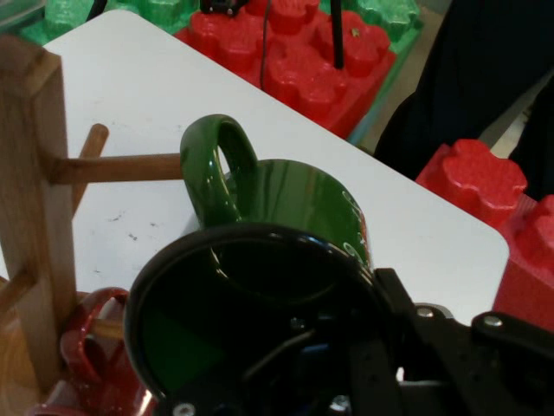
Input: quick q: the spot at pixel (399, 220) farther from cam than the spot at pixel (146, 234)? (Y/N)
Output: Y
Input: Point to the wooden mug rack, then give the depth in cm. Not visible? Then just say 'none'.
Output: (35, 208), 20.7 cm
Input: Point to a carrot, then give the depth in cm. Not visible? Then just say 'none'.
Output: none
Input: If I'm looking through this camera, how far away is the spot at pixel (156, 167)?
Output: 19.0 cm
